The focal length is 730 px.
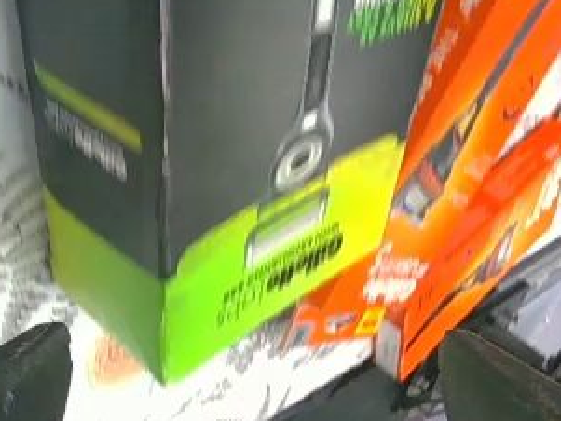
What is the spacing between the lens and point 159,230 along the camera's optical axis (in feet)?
0.538

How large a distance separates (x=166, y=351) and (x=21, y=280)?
5.6 cm

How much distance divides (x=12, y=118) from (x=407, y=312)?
11.20 inches

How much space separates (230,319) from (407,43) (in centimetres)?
9.1

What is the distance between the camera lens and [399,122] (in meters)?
0.220

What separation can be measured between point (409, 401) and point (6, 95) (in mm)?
497

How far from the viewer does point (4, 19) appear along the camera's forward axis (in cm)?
16.9

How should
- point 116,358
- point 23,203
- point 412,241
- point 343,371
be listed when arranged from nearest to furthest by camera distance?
point 23,203
point 116,358
point 412,241
point 343,371

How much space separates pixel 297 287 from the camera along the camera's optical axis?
231mm

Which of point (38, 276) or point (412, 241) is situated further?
point (412, 241)

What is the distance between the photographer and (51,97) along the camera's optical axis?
0.554 ft

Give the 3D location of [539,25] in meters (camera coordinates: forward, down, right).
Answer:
(0.336, -0.083, 0.116)

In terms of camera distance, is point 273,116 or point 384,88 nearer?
point 273,116

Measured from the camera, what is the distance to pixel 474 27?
299mm

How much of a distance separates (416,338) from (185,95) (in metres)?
0.347

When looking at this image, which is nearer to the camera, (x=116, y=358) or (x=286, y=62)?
(x=286, y=62)

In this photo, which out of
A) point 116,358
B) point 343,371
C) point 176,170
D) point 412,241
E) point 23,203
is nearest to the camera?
point 176,170

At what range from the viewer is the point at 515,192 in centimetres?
45.5

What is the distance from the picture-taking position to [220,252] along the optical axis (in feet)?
0.618

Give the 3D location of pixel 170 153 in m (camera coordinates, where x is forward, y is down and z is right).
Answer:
(0.152, -0.012, -0.023)

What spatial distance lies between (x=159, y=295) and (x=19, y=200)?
0.053 meters

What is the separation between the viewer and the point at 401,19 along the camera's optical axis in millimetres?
191

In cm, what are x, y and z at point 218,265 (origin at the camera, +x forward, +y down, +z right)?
(19.0, 1.4, -1.6)
